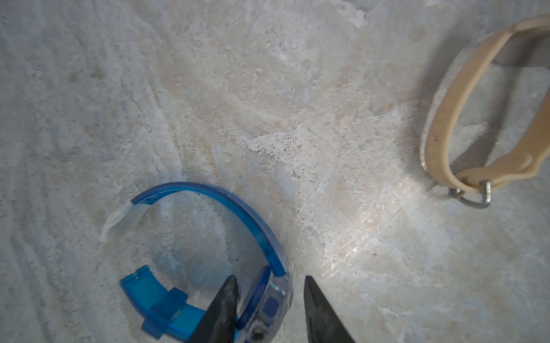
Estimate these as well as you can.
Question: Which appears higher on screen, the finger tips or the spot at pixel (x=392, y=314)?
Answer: the finger tips

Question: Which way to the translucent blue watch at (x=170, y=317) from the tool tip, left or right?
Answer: left

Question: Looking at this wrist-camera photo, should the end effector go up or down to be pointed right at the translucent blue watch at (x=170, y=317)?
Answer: down

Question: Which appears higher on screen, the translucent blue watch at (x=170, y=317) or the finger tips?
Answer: the finger tips

